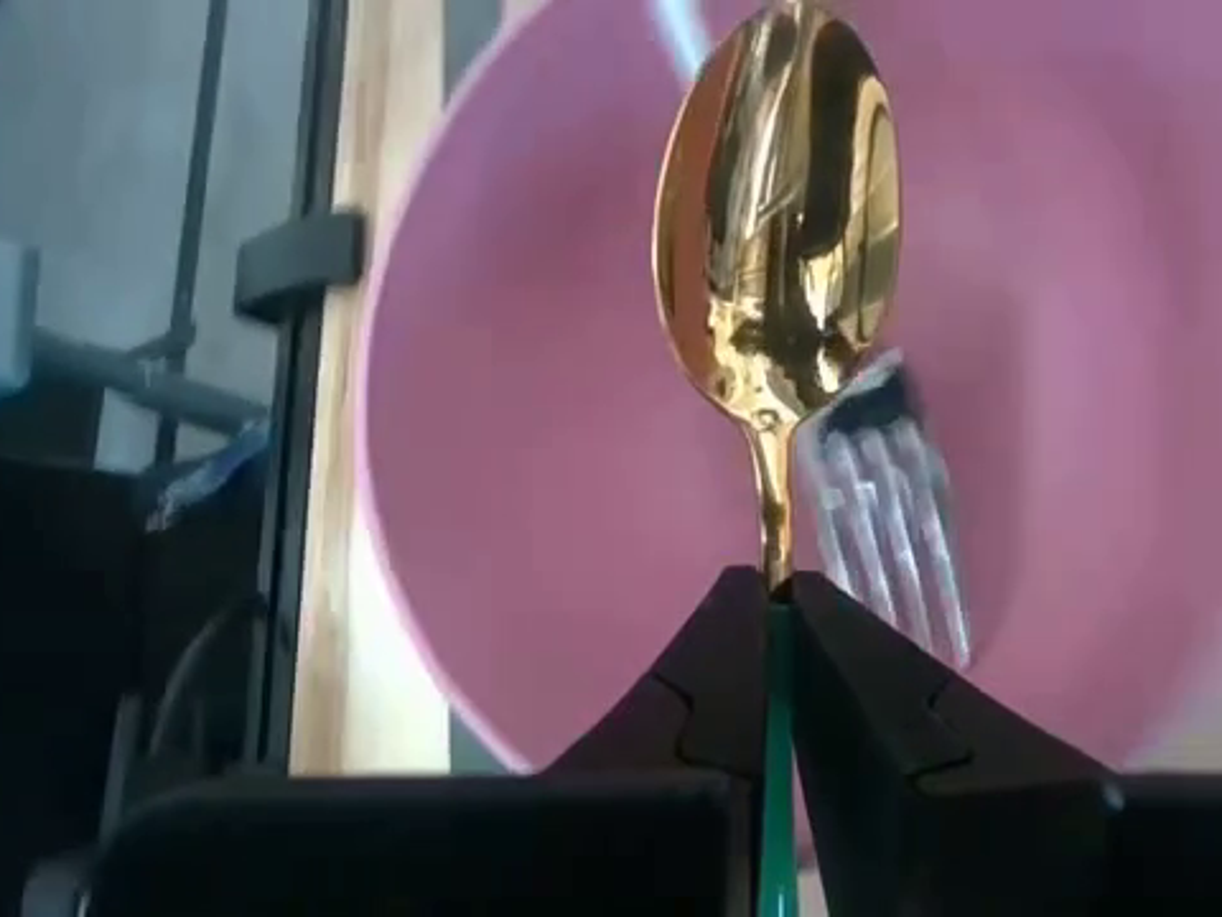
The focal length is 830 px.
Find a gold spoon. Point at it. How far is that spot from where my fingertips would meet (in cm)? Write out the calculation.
Where the fingertips would meet: pixel (776, 603), depth ≈ 10.9 cm
Gold spoon: pixel (777, 199), depth ≈ 9.7 cm
Ahead = object depth - fingertip depth = 9.7 - 10.9 = -1.2 cm
Right of the fingertips ≈ -0.1 cm
Down from the fingertips ≈ -4.9 cm
Straight-line distance = sqrt(ahead^2 + right^2 + down^2) = sqrt((-1.2)^2 + (-0.1)^2 + (-4.9)^2) = 5.0 cm
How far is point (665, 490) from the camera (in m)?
0.179
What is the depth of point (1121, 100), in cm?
15.5
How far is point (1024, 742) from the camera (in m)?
0.062
